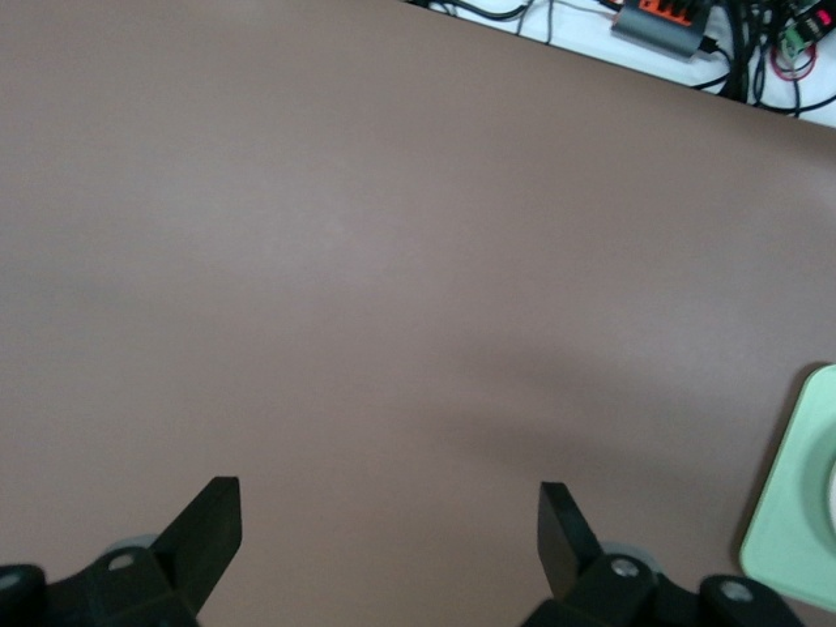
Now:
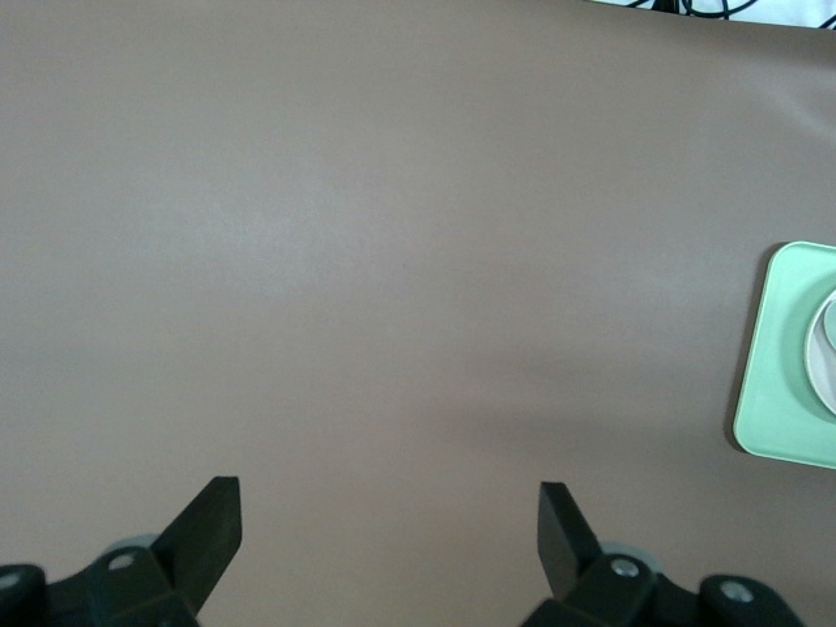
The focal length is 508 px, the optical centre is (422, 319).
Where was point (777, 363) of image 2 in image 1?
[798, 490]
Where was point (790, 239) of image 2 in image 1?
[832, 361]
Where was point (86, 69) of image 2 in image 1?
[115, 71]
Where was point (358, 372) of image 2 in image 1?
[348, 429]
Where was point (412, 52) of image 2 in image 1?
[455, 102]
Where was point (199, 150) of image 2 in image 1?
[217, 172]
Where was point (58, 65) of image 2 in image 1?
[86, 63]
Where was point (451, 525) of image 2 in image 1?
[421, 606]
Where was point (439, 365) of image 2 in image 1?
[435, 434]
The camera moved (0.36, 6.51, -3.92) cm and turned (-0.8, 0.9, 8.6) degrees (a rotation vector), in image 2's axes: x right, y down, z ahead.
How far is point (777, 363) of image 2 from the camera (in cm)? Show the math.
Same point in image 1: (798, 490)
Lens distortion: small
With the camera's turn undone = (798, 490) rotated by (0.8, -0.9, -8.6) degrees = (805, 424)
Parallax in y = 424 - 363 = 61 px
Pixels from centre = 424 - 319 = 105 px
Depth = (focal length · move down - pixels from centre · move ahead) / parallax = (508 · 6.51 - 105 · (-3.92)) / 61 = (3307.08 - (-411.6)) / 61 = 3718.68 / 61 = 61.0 cm
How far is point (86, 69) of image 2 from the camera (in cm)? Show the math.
Same point in image 1: (115, 71)
Lens distortion: small
With the camera's turn undone = (115, 71) rotated by (0.8, -0.9, -8.6) degrees = (67, 110)
Parallax in y = 110 - 69 = 41 px
Pixels from centre = 110 - 319 = -209 px
Depth = (focal length · move down - pixels from centre · move ahead) / parallax = (508 · 6.51 - (-209) · (-3.92)) / 41 = (3307.08 - 819.28) / 41 = 2487.8 / 41 = 60.7 cm
